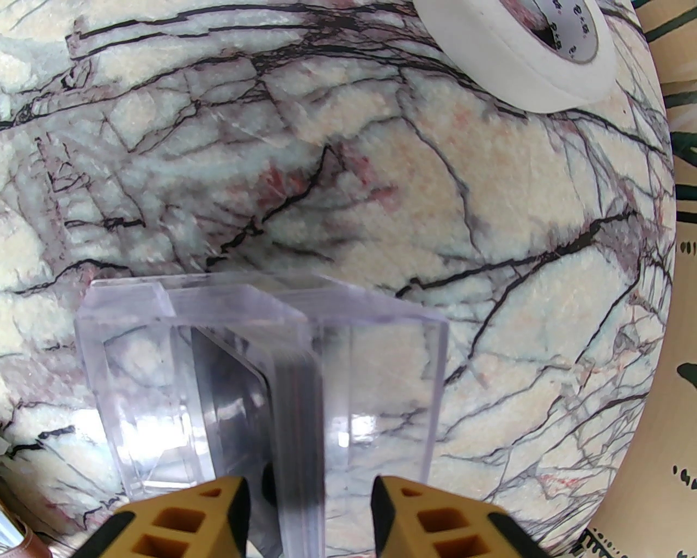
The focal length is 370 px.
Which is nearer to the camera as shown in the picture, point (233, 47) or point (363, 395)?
point (233, 47)

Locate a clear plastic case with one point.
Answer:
(381, 375)

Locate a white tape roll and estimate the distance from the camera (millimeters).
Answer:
(517, 66), 106 millimeters

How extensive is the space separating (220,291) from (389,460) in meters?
0.12

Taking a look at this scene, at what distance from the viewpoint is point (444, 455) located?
0.552ft

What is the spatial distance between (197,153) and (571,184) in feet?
0.60

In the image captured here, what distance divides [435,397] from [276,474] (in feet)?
0.34

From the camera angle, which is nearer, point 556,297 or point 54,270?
point 54,270

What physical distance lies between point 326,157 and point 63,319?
0.13m

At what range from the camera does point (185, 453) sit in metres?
0.15

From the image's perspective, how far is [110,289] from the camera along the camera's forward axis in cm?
13.0

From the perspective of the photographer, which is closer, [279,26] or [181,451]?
[279,26]

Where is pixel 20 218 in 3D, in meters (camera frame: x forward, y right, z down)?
(0.118, -0.130, -0.028)

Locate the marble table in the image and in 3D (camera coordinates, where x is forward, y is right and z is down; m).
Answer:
[381,192], at (0.139, 0.027, -0.035)

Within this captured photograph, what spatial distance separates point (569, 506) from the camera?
8.34 inches

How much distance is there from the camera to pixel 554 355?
169 mm

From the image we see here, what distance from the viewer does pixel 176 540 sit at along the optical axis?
0.173ft

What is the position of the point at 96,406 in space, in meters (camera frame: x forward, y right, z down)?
(0.138, -0.100, 0.057)

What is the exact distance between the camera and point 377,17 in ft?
0.41

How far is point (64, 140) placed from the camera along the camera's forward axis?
0.12 metres
